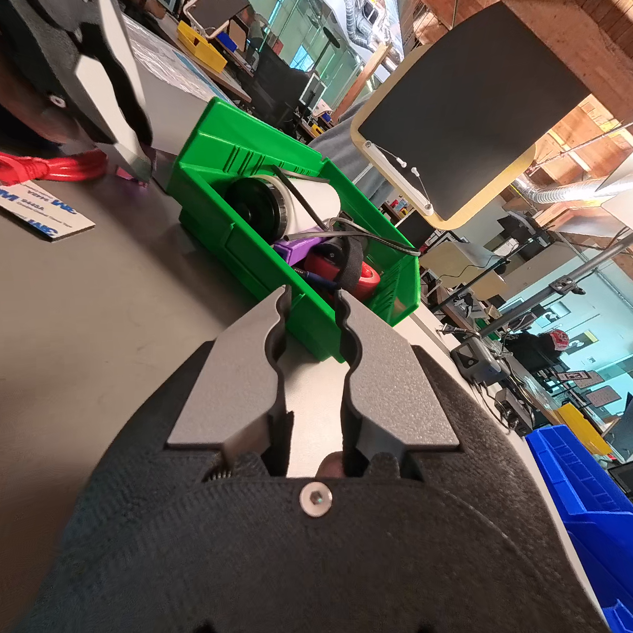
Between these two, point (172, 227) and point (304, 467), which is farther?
point (172, 227)

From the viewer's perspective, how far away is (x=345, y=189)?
0.436 m

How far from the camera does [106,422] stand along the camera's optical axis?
0.388 ft

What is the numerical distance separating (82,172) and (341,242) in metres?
0.239

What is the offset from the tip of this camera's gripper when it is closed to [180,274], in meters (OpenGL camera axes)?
(-0.102, 0.018, -0.051)

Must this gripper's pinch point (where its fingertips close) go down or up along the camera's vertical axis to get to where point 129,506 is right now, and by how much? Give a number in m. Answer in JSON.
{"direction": "down", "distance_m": 0.052}

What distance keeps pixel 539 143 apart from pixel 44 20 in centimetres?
674.9

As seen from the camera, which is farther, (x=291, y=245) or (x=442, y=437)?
(x=291, y=245)

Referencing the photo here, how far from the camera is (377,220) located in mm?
434

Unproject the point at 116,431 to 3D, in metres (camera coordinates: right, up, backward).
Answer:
(-0.090, -0.052, -0.119)

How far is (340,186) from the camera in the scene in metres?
0.436

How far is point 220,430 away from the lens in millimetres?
66

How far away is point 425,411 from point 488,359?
0.518 meters

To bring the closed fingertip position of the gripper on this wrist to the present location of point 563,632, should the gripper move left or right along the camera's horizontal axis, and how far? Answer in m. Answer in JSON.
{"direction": "right", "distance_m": 0.037}

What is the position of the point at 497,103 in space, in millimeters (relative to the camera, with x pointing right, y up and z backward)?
(368, 435, -542)

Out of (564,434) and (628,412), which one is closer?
(564,434)

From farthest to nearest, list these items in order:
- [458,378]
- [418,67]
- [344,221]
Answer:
[418,67]
[458,378]
[344,221]

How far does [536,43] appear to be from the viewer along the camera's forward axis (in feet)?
1.822

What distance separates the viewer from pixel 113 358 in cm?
13.7

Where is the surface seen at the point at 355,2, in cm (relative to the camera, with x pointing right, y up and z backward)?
(71.2, 567.8, -480.2)

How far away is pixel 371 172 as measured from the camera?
4.822ft

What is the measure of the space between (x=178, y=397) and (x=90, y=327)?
0.341ft

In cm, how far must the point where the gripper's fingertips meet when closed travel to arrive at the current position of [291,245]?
10.8

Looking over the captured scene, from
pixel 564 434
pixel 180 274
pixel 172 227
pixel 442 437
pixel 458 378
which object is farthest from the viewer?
pixel 564 434

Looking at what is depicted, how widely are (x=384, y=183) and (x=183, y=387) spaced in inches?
68.28

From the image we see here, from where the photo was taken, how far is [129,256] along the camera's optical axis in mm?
183

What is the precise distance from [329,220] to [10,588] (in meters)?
0.366
